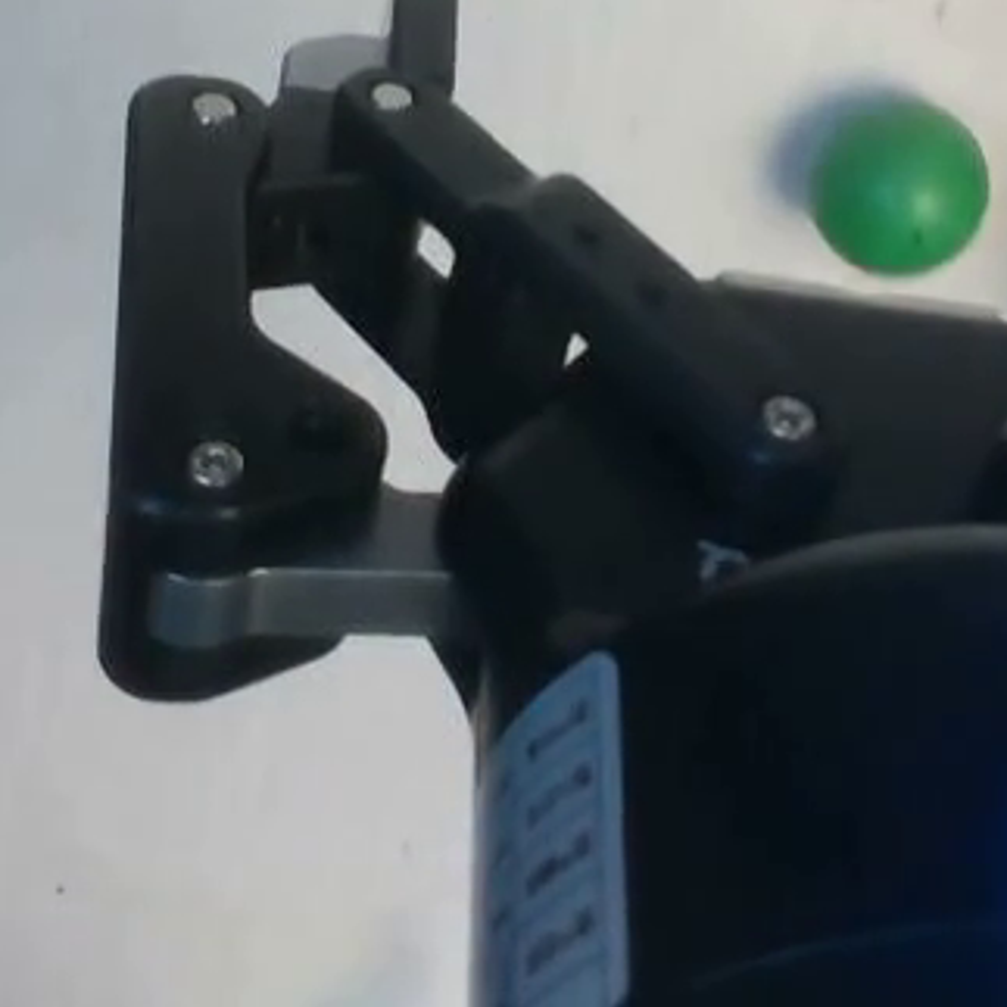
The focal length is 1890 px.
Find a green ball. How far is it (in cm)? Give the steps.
Location: (899, 179)
Opposite edges: (812, 188), (986, 188)
Span in pixels = 986 - 812 = 174 px
Actual span ~ 4.2 cm
Distance = focal length * actual span / span in pixels = 1890 * 4.2 / 174 = 45.6 cm
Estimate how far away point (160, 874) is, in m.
0.692
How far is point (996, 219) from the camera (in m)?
0.503
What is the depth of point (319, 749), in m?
0.647
